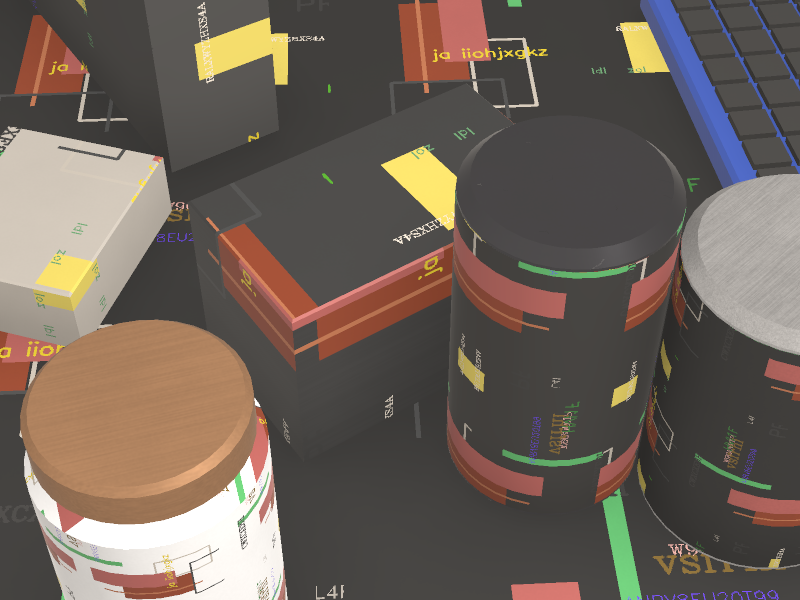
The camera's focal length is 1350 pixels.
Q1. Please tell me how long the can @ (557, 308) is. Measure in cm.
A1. close to 13.2 cm

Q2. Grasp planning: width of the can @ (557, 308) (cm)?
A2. 6.4 cm wide.

